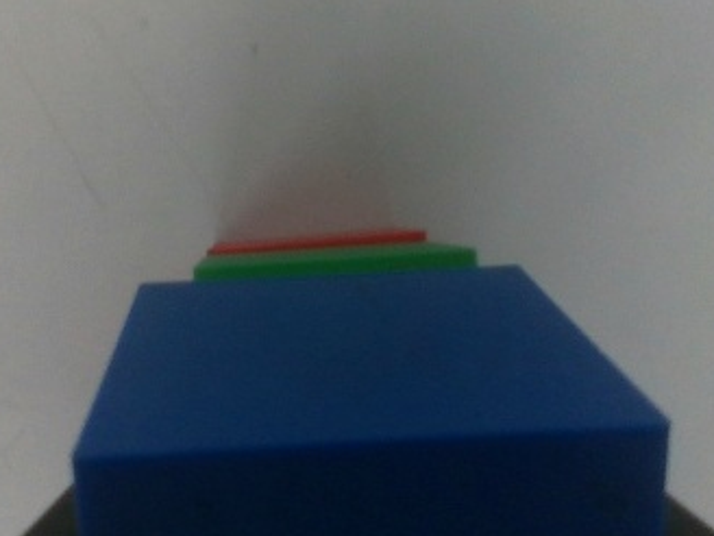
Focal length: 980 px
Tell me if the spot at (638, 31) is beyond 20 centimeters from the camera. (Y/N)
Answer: Y
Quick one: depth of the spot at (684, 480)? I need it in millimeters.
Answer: Around 284 millimeters
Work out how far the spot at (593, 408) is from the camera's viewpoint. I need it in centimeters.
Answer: Around 10.4 centimeters
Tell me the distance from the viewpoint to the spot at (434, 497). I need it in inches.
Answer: Around 3.7 inches
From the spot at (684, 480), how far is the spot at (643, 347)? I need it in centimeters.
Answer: Around 4.0 centimeters
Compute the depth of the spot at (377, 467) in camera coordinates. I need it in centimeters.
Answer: Around 9.3 centimeters
